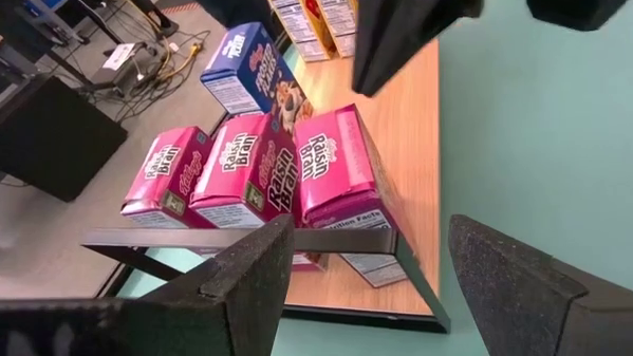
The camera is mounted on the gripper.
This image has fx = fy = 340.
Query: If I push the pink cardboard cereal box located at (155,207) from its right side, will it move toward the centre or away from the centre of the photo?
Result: Away from the centre
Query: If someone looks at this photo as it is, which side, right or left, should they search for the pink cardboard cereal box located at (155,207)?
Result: Left
